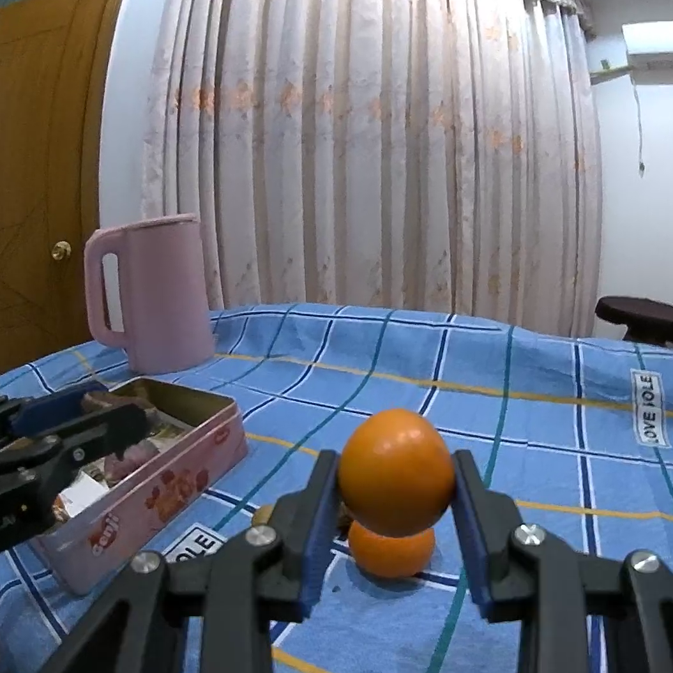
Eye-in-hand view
I need the width of the orange @ x=394, y=472.
=> 3.2 centimeters.
What distance is there between the pink jug @ x=164, y=302 and the orange @ x=394, y=472?
=> 48.7 centimeters.
Which sits closer to the camera, the orange @ x=394, y=472 or the pink jug @ x=164, y=302, in this frame?
=> The orange.
